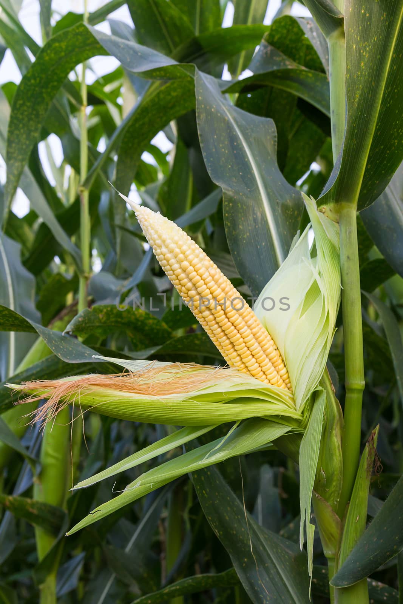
Sanity check: how long is the corn cob really?
about 18 cm
So how far is the thick green stalk near [350, 349] from the corn cob near [213, 301]?
about 12 cm
